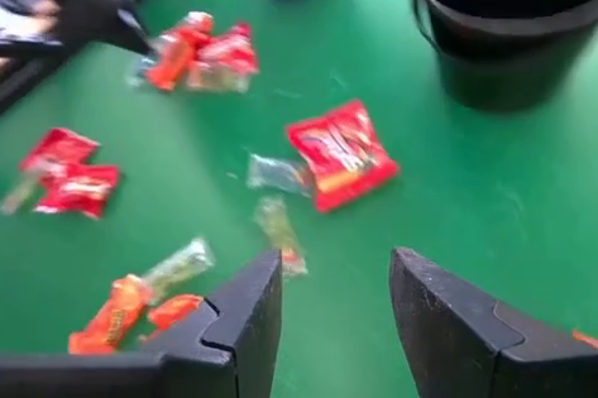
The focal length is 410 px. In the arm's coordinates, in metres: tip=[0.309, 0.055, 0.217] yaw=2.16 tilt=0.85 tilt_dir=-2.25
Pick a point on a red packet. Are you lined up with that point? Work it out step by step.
Red packet: pixel (333, 139)
Where the gripper would land if lowered vertically: (418, 349)
Error right in the image: about -0.057 m
Error up in the image: about 0.185 m
Image right, in the arm's axes = (cos(yaw), sin(yaw)) = (cos(2.16), sin(2.16)) = (-0.556, 0.831)
Image up, in the arm's axes = (-sin(yaw), cos(yaw)) = (-0.831, -0.556)
Move = error right * image right + error up * image up = -0.057 * (-0.556, 0.831) + 0.185 * (-0.831, -0.556) = (-0.122, -0.150) m
New position = tip + move = (0.309, 0.055) + (-0.122, -0.150) = (0.187, -0.095) m
Distance to move = sqrt((-0.122)^2 + (-0.150)^2) = 0.193 m
Lined up (within 0.02 m)? 0.193 >= 0.02, so no
